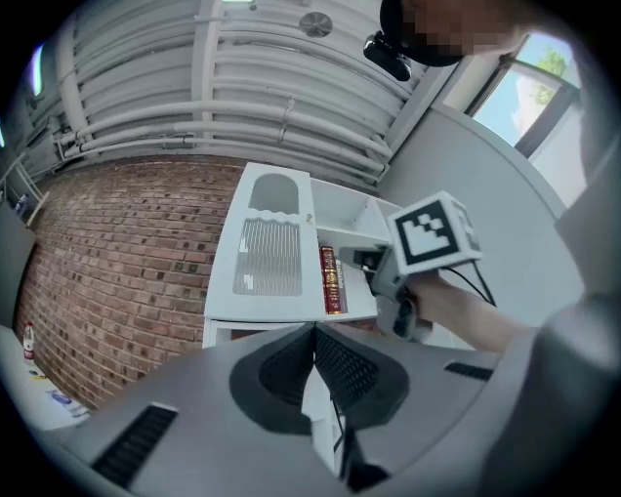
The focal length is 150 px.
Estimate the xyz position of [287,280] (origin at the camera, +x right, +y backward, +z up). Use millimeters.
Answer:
(-62, -388, -87)

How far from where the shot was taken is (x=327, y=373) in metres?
0.086

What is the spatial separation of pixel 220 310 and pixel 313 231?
0.358m

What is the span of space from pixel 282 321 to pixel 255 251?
203 millimetres

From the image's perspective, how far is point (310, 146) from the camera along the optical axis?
1.050 m

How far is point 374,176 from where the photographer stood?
1325mm

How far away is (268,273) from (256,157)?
1.212 meters

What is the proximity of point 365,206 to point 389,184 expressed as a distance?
0.834 metres

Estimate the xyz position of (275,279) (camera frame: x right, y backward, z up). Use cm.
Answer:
(-9.2, -37.9, -8.3)

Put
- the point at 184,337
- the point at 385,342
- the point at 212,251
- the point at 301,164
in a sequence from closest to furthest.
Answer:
the point at 385,342, the point at 184,337, the point at 212,251, the point at 301,164

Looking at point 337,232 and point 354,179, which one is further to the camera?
point 354,179

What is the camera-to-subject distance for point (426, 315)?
0.137 m

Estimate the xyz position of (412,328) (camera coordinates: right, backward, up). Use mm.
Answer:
(118, -138, -93)

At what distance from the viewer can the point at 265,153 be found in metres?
1.124

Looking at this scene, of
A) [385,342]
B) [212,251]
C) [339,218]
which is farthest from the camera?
[339,218]

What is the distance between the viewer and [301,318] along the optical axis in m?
0.346

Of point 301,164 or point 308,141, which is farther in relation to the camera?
point 301,164

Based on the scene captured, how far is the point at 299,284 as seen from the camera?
1.284ft

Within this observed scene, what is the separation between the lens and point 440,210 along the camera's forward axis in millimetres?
103

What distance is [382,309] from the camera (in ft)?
0.538

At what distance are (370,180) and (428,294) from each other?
163.0 centimetres

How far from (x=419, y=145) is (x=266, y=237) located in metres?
1.535

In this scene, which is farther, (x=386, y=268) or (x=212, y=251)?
(x=212, y=251)
